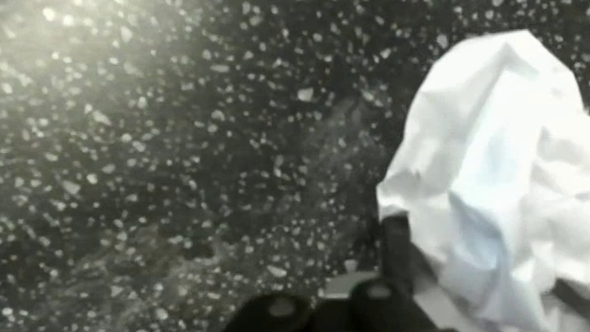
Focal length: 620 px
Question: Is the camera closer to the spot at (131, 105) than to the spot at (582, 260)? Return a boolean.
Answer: false

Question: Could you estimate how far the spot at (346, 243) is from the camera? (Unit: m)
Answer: about 0.175 metres

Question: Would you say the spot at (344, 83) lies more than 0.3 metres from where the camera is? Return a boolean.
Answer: false

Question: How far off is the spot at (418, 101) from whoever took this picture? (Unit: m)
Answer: about 0.156 metres

